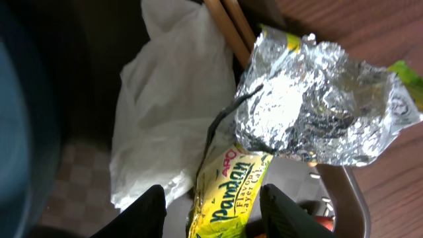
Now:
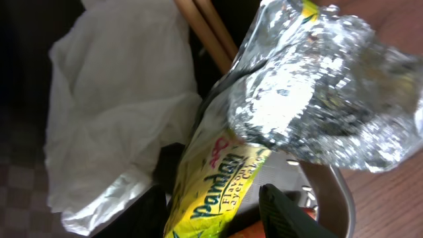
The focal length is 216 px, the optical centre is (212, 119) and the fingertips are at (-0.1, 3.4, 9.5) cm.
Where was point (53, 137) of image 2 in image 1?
[118, 146]
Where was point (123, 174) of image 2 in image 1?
[173, 179]
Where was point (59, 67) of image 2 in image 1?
[127, 85]
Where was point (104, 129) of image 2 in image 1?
[159, 140]
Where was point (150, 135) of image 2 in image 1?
[200, 146]
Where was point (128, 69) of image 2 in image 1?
[181, 89]
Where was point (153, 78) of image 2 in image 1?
[201, 98]
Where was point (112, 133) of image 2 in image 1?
[166, 144]
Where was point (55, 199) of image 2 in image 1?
[118, 197]
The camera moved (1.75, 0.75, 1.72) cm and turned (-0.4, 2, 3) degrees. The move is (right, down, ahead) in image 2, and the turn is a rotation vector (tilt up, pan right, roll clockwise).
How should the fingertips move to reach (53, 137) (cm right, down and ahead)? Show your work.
In image 1: (118, 146)
Lens distortion: small
Without the rotation = (118, 146) rotated by (0.4, -2, -3) degrees = (111, 150)
Shift in x = 111 - 53 = 58 px
Pixels from centre = 111 - 212 = -101 px
Depth = (focal length · move right - pixels from centre · move ahead) / shift = (216 · 1.75 - (-101) · 1.72) / 58 = (378 - (-173.72)) / 58 = 551.72 / 58 = 9.5 cm
Right of the camera = (x - centre x) · depth / focal length = (53 - 212) · 9.5 / 216 = -7.0 cm
Down from the camera = (y - centre y) · depth / focal length = (137 - 119) · 9.5 / 216 = 0.8 cm
Offset = (right, down, depth) - fingertips = (-7.0, 0.8, 9.5) - (-0.1, 3.4, 9.5) = (-6.9, -2.6, 0.0) cm
Would closing now pinch that exact spot? no
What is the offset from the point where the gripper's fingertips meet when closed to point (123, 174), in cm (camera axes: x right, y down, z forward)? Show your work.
In image 1: (173, 179)
Lens distortion: small
Without the rotation = (173, 179) rotated by (0.4, -2, -3) degrees = (168, 180)
Shift in x = 168 - 123 = 45 px
Pixels from centre = 168 - 212 = -44 px
Depth = (focal length · move right - pixels from centre · move ahead) / shift = (216 · 1.75 - (-44) · 1.72) / 45 = (378 - (-75.68)) / 45 = 453.68 / 45 = 10.1 cm
Right of the camera = (x - centre x) · depth / focal length = (123 - 212) · 10.1 / 216 = -4.2 cm
Down from the camera = (y - centre y) · depth / focal length = (174 - 119) · 10.1 / 216 = 2.6 cm
Offset = (right, down, depth) - fingertips = (-4.2, 2.6, 10.1) - (-0.1, 3.4, 9.5) = (-4.1, -0.8, 0.6) cm
Would closing now pinch that exact spot? maybe
